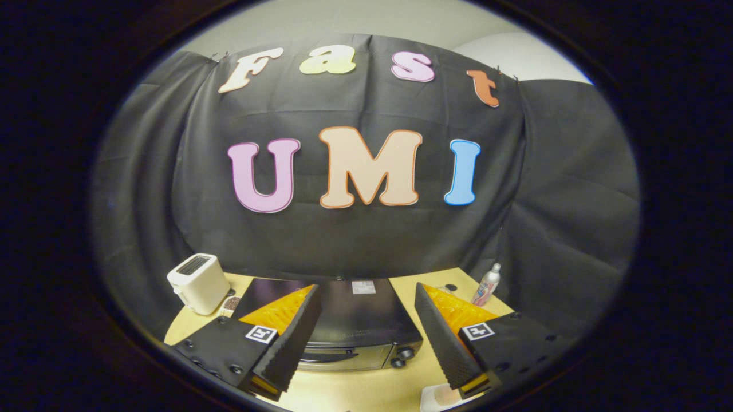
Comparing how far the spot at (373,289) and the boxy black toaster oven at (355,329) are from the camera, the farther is the spot at (373,289).
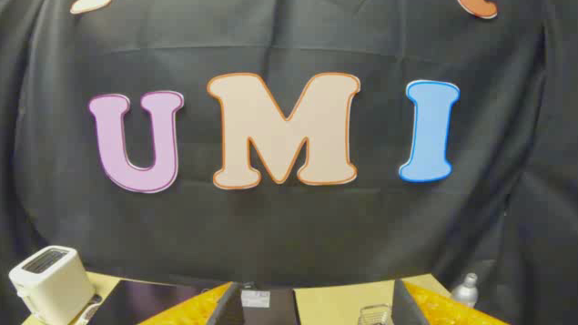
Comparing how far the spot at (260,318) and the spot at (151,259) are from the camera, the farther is the spot at (151,259).
